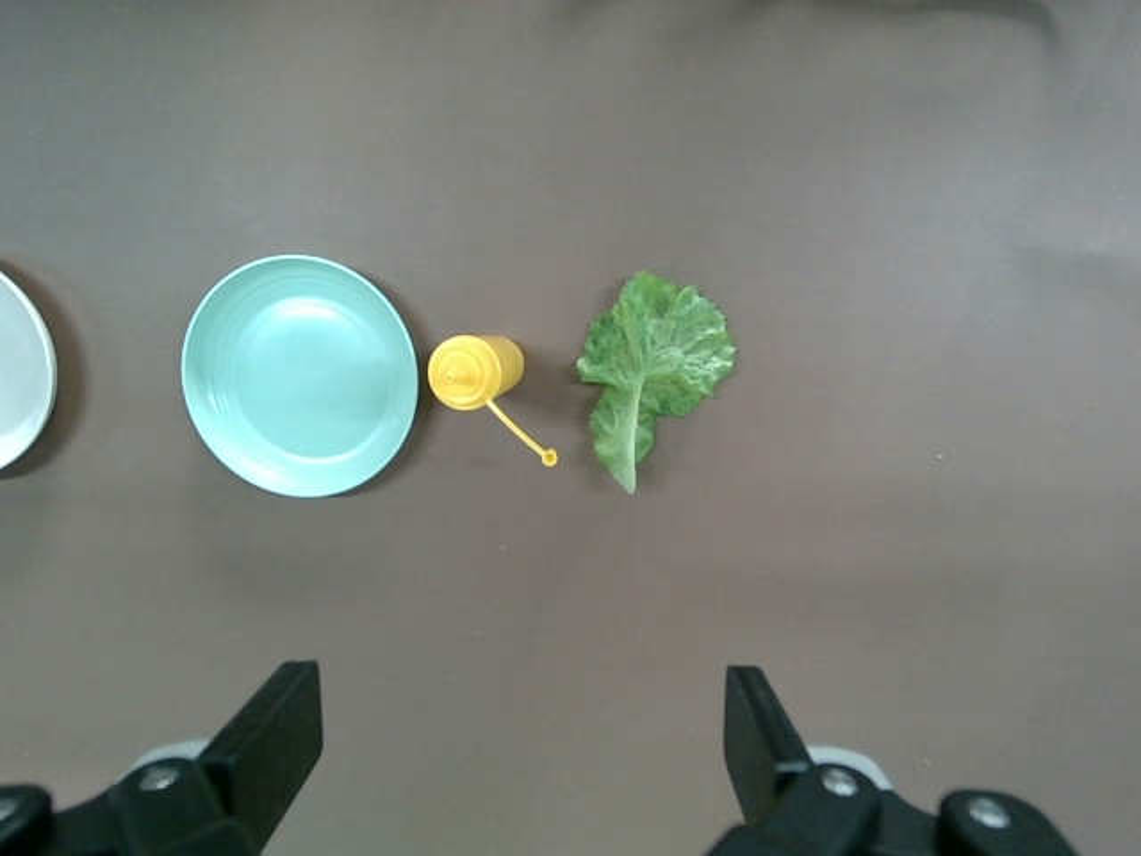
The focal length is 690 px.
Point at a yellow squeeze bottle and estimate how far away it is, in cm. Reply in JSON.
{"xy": [473, 370], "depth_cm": 43.1}
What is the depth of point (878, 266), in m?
0.556
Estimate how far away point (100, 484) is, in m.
0.612
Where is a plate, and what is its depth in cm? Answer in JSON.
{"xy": [298, 357], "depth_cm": 58.2}
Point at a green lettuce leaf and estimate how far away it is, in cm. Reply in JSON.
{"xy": [660, 348], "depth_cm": 55.3}
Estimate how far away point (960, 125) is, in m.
0.537
